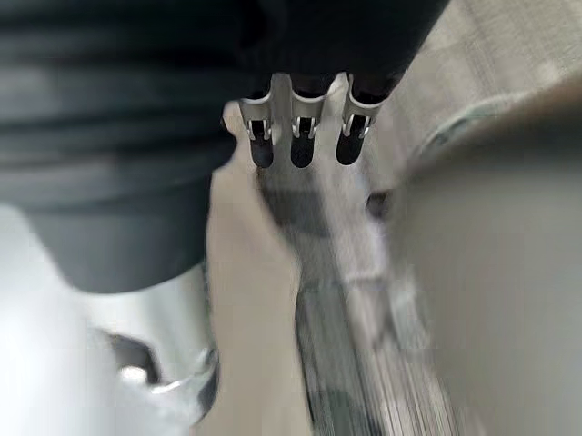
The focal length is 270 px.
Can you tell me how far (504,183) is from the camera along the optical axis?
0.085 m

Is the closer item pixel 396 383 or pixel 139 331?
pixel 139 331

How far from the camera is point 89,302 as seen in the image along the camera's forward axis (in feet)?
0.247

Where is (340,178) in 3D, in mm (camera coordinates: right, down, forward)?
(134, -118, 647)

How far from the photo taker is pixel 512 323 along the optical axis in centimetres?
8.4

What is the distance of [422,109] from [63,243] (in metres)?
0.724

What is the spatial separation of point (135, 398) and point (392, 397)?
542 millimetres

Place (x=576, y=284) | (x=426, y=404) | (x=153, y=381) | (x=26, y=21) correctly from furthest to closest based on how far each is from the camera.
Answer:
(x=426, y=404)
(x=153, y=381)
(x=576, y=284)
(x=26, y=21)

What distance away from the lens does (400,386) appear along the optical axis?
0.550m

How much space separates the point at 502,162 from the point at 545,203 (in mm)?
17

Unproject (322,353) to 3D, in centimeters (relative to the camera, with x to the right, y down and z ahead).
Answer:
(8.5, 27.4, 59.9)

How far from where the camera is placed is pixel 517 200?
0.082 meters

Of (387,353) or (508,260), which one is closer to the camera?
(508,260)

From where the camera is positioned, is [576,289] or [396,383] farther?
[396,383]

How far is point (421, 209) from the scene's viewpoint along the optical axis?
114 mm

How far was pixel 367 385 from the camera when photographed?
1.859 ft

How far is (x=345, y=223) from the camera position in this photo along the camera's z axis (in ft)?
2.057

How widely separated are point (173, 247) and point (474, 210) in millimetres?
96

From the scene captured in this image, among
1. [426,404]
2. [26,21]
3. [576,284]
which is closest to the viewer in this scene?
[26,21]

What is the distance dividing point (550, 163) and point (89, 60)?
0.363ft

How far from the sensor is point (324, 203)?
2.123 ft

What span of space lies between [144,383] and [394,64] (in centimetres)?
12.2

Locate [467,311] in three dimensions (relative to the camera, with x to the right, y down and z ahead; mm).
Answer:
(65, 29, 96)
